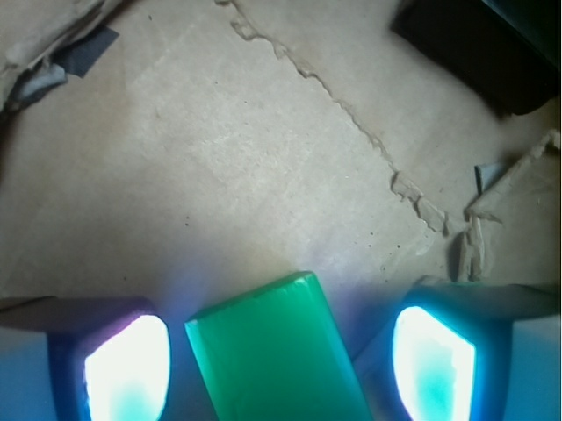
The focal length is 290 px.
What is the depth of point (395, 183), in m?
0.08
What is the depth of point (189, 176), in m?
0.07
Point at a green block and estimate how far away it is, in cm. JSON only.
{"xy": [268, 346], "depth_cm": 5.8}
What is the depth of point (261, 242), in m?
0.07
